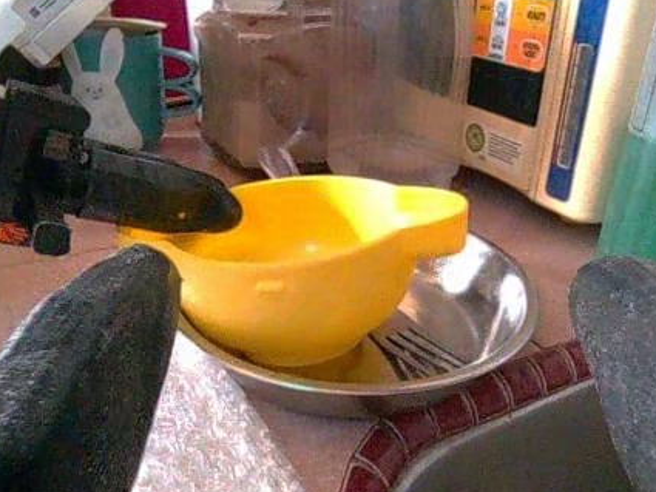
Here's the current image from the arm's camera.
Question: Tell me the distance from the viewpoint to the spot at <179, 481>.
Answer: 7.3 in

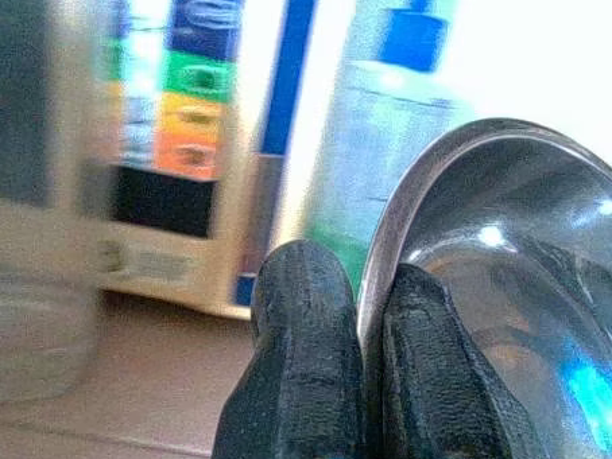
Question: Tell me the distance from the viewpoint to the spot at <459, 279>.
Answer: 6.1 in

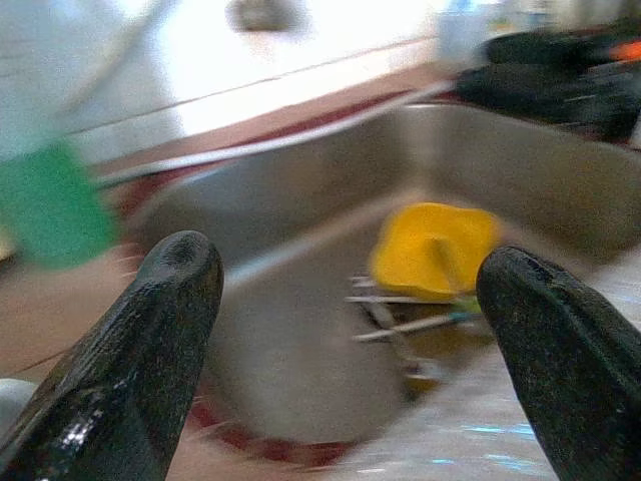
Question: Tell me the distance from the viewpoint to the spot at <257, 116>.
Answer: 19.7 in

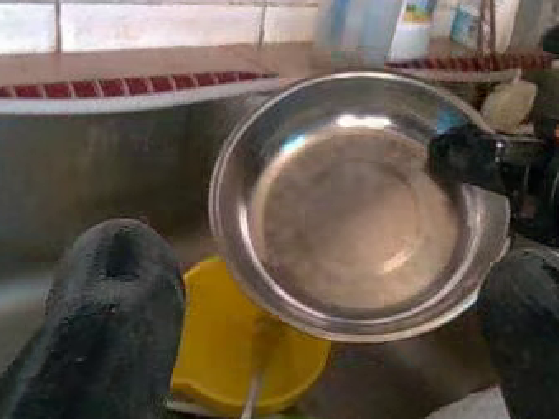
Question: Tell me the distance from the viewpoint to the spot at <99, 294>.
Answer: 3.1 in

